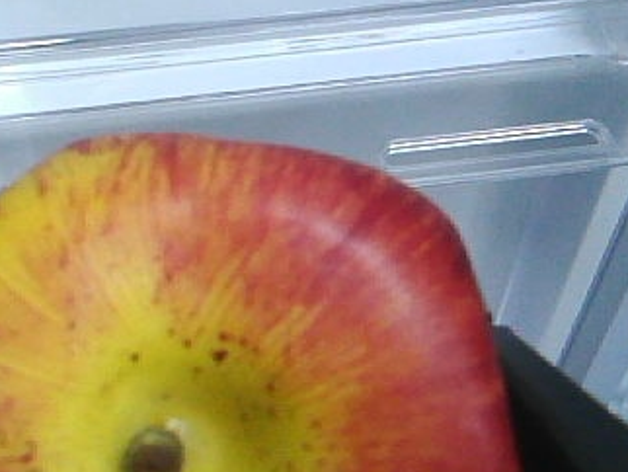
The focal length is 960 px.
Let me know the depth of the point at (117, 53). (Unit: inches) Around 10.6 in
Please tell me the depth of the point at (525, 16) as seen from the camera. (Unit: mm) Around 315 mm
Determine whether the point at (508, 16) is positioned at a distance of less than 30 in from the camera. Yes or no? Yes
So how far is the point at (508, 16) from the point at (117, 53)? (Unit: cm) Around 11.7 cm
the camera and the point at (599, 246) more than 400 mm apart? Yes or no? Yes
